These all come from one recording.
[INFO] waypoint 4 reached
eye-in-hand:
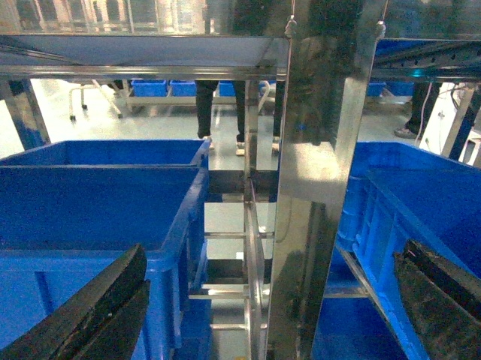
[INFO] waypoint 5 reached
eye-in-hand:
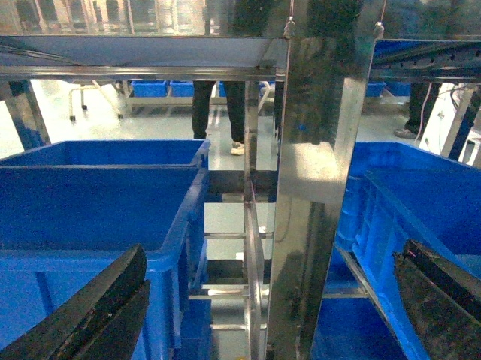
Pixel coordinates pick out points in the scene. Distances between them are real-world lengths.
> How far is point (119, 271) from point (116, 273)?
0.001 meters
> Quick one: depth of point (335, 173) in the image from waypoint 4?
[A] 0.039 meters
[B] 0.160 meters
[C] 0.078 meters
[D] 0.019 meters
B
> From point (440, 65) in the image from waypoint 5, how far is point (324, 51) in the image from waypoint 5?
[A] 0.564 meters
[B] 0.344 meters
B
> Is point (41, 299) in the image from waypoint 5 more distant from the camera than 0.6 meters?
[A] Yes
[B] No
B
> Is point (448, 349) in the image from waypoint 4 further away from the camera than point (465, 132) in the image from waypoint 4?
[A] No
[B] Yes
A
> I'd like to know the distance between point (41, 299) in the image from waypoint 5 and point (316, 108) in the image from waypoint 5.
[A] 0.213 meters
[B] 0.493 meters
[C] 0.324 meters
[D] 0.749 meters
C
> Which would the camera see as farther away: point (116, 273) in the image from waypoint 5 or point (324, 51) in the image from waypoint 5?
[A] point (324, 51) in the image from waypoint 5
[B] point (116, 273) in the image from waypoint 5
A
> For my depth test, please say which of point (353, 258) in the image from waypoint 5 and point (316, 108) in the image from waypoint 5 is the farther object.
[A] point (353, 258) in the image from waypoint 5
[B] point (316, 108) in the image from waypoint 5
A
